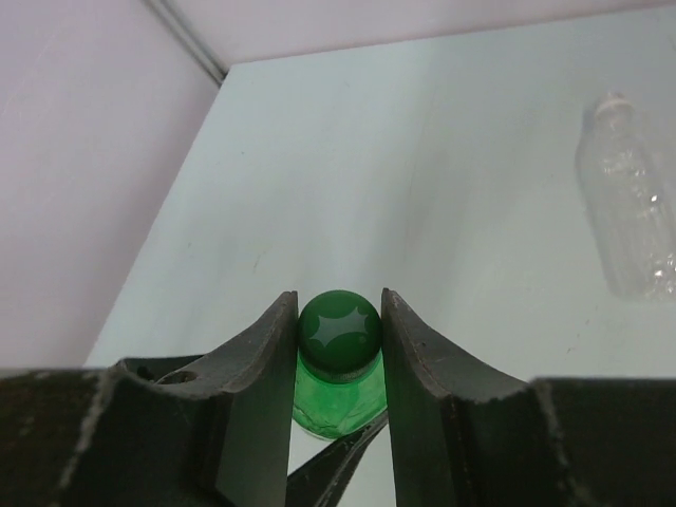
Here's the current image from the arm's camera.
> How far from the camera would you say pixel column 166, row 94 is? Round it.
74 cm.
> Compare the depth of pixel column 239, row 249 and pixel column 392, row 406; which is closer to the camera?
Pixel column 392, row 406.
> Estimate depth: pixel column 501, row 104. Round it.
50 cm.
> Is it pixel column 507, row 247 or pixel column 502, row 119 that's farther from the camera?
Pixel column 502, row 119.
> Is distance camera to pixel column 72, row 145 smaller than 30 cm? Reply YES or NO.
NO.
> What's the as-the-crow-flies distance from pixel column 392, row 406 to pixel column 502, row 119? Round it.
46 cm.
